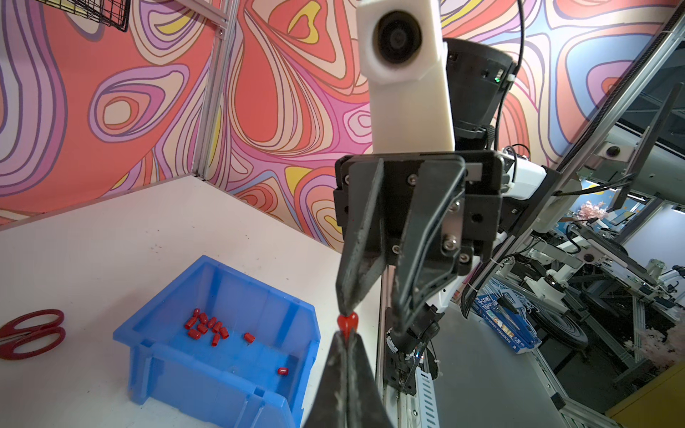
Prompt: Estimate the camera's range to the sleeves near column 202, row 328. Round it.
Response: About 0.40 metres.

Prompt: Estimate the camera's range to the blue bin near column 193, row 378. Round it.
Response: About 0.29 metres.

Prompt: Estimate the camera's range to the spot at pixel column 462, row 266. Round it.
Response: About 0.15 metres.

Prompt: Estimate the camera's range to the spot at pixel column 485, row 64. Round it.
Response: About 0.18 metres.

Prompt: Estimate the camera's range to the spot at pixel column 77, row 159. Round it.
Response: About 0.51 metres.

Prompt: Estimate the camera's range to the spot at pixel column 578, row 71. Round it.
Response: About 0.59 metres.

